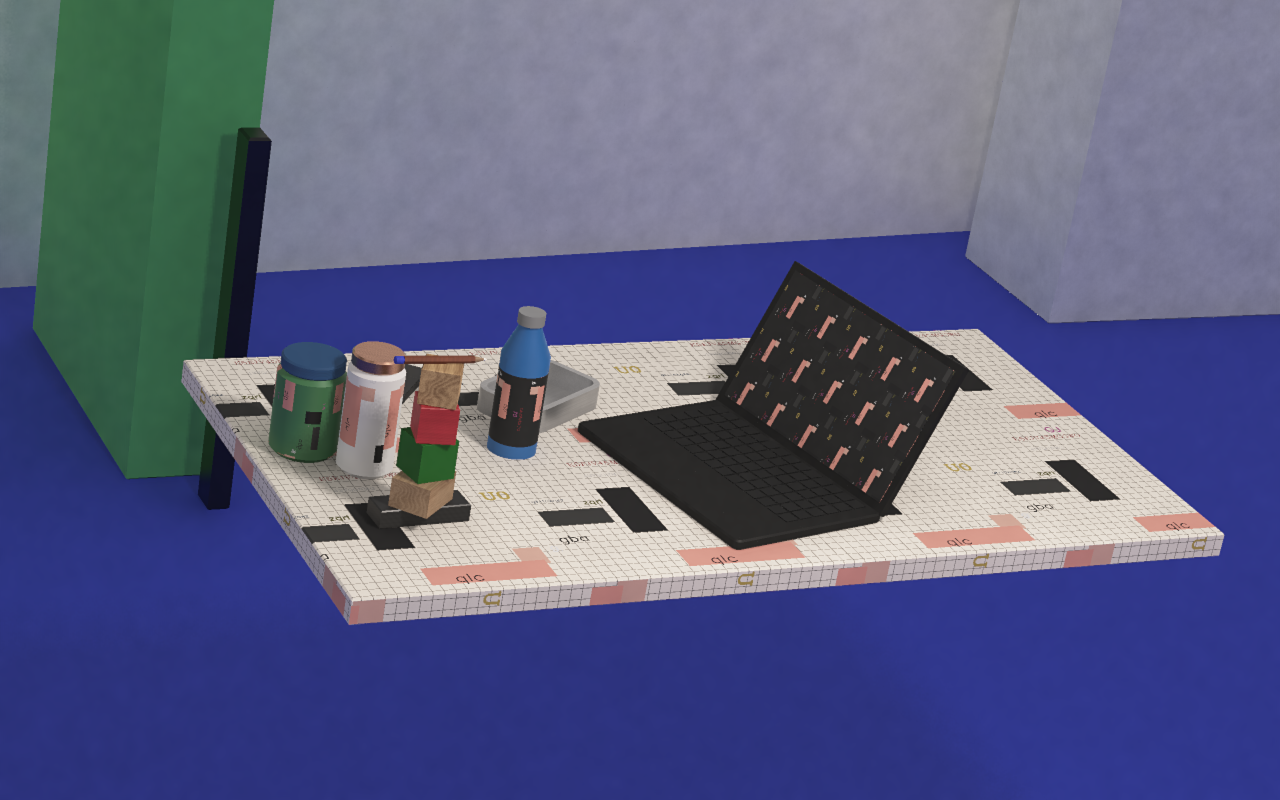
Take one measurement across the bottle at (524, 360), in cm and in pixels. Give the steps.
True span ≈ 17.2 cm
Endpoints: (509, 458), (533, 307)
Span in pixels = √((533 − 509)² + (458 − 307)²) = 153 px
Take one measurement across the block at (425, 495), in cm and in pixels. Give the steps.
True span ≈ 6.6 cm
Endpoints: (390, 495), (452, 495)
Span in pixels = 452 − 390 = 62 px
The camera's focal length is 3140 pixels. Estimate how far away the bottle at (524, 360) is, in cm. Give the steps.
Distance from the camera = focal length × true span / span in pixels = 3140 × 17.2 / 153 = 353.0 cm
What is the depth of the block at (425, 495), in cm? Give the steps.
Distance from the camera = focal length × true span / span in pixels = 3140 × 6.6 / 62 = 334.3 cm
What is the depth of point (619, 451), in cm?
345.3
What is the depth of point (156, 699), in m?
4.526
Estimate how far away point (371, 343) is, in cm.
330.2
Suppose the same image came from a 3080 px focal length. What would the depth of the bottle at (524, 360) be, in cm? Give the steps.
Distance from the camera = focal length × true span / span in pixels = 3080 × 17.2 / 153 = 346.2 cm
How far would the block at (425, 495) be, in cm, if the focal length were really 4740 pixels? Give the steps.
Distance from the camera = focal length × true span / span in pixels = 4740 × 6.6 / 62 = 504.6 cm
